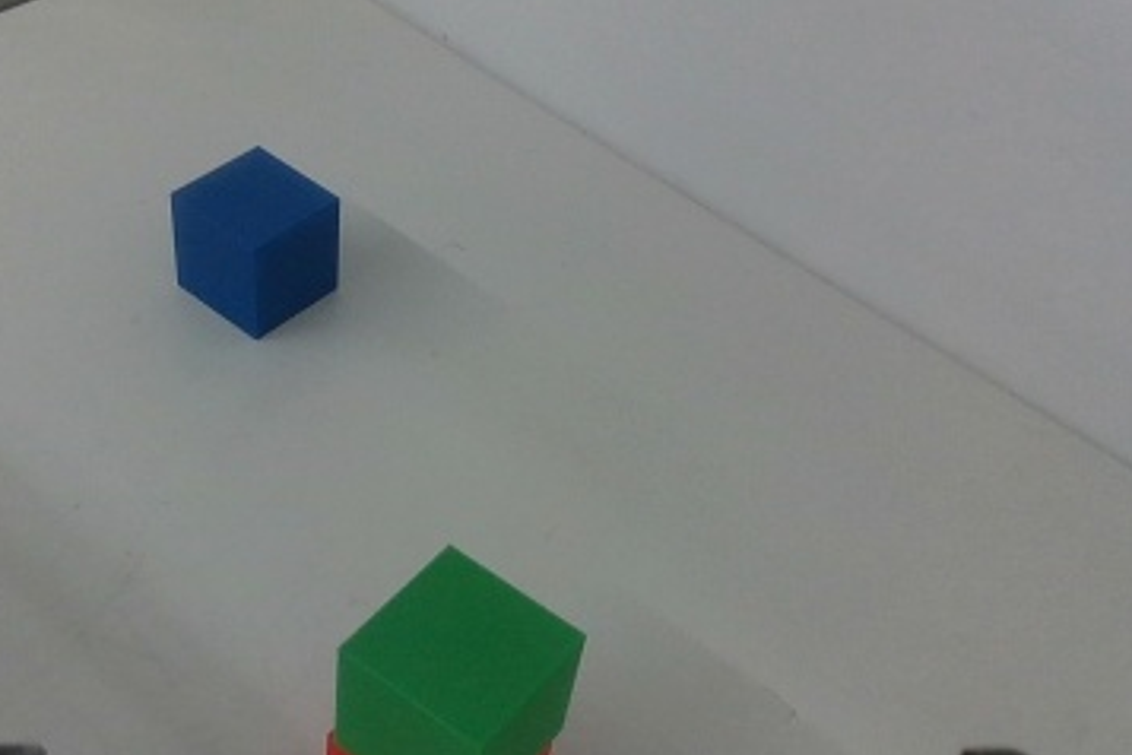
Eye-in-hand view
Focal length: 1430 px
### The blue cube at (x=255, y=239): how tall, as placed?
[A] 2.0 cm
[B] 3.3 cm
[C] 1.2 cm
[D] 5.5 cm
D

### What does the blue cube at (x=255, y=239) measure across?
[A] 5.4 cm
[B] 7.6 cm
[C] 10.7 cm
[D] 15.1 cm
B

